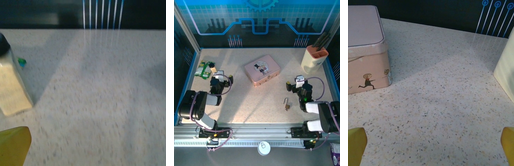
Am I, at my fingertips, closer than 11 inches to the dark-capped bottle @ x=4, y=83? yes
